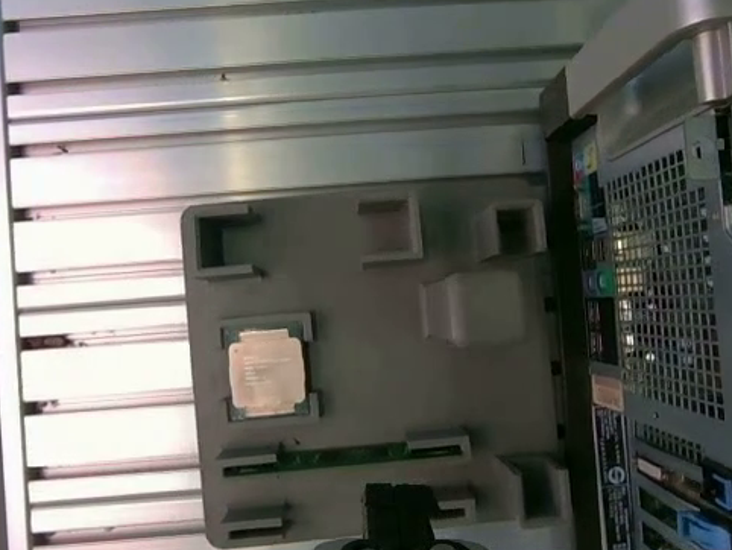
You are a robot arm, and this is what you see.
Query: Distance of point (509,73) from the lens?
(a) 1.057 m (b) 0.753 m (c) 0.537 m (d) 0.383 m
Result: (d)
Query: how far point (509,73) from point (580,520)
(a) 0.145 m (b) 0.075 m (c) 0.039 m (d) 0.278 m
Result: (d)
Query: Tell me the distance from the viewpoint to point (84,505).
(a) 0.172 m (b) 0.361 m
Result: (b)
